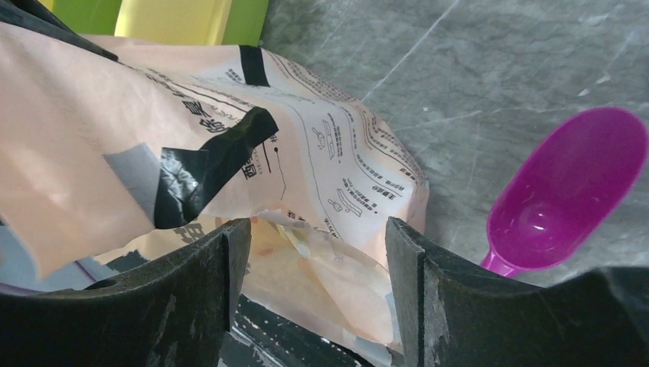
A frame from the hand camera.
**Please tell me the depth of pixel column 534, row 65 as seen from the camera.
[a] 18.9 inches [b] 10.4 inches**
[b]

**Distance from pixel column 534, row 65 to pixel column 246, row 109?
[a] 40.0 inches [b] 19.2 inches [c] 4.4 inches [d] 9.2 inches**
[d]

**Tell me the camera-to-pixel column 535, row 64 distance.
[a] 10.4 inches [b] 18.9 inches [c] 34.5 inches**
[a]

